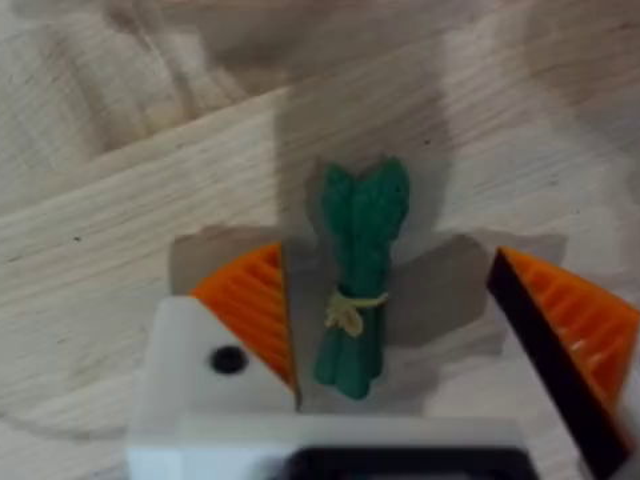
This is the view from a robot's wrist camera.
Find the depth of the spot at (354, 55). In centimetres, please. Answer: 18.0 centimetres from the camera.
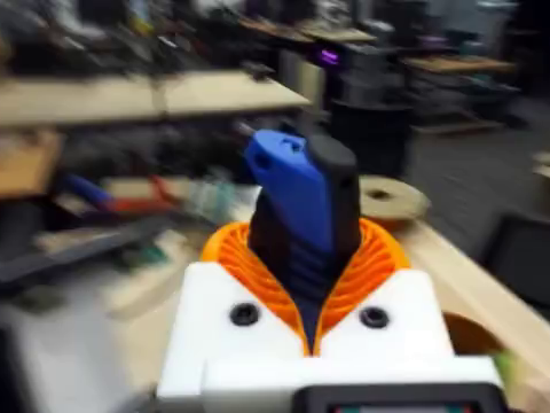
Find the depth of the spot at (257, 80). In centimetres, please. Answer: 242.3 centimetres from the camera.
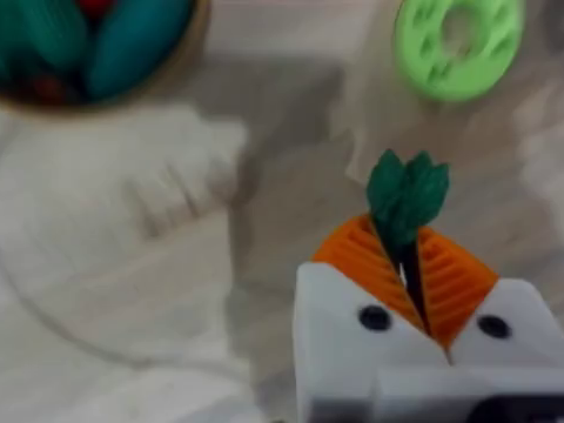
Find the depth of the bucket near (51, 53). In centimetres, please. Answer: 20.4 centimetres from the camera.
